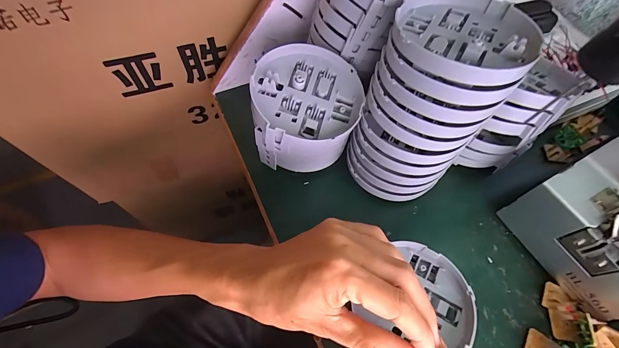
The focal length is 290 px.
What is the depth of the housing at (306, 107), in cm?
29.7
